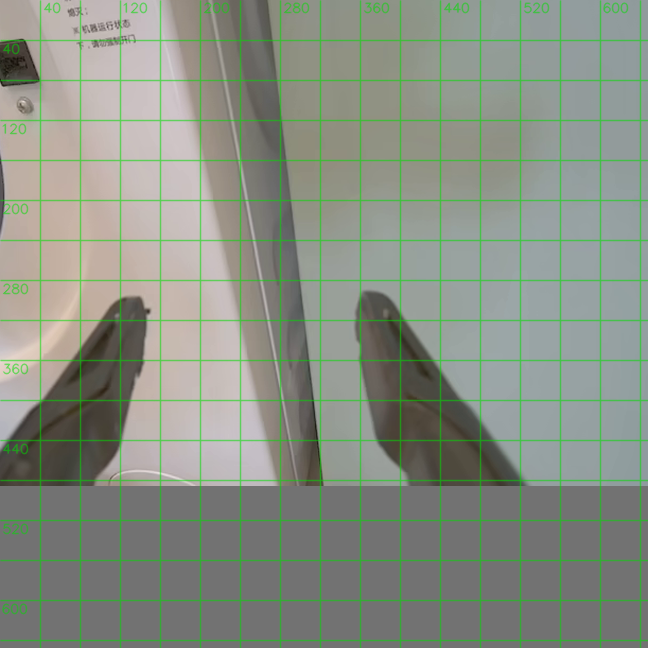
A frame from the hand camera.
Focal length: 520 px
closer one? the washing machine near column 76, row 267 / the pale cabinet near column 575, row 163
The pale cabinet.

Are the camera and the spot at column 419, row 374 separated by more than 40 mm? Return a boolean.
True

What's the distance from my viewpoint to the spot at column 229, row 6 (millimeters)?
221 mm.

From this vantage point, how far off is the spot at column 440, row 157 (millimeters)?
247 mm.

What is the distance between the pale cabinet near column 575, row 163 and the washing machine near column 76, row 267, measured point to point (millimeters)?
283 mm.

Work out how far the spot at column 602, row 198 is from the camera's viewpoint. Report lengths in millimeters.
255 mm.

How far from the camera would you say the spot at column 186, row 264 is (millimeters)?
288 mm.

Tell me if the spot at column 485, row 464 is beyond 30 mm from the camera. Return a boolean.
True

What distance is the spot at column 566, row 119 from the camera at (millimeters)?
234 mm.

